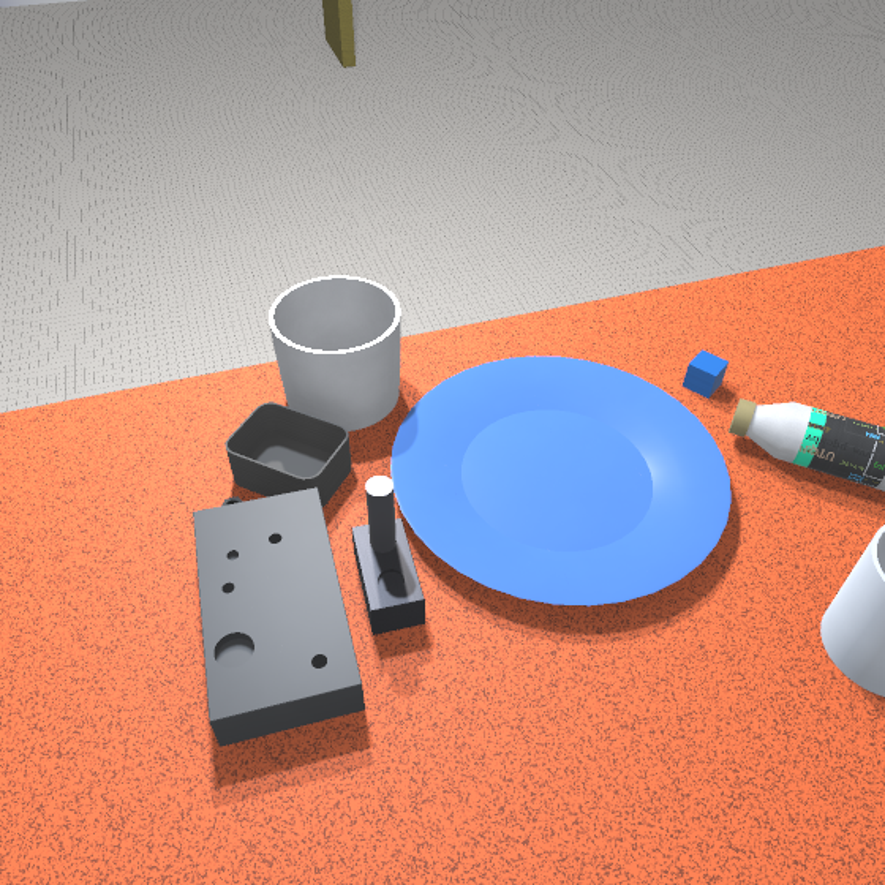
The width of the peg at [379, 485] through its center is 0.7 inches.
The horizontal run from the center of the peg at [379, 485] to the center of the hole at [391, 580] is 1.3 inches.
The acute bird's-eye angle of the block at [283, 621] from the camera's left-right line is 74 deg.
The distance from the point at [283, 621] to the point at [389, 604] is 2.7 inches.
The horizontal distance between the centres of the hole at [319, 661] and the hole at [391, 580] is 3.0 inches.
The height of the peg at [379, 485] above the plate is 2.4 inches.
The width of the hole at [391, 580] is 0.7 inches.
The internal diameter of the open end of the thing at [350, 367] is 3.9 inches.
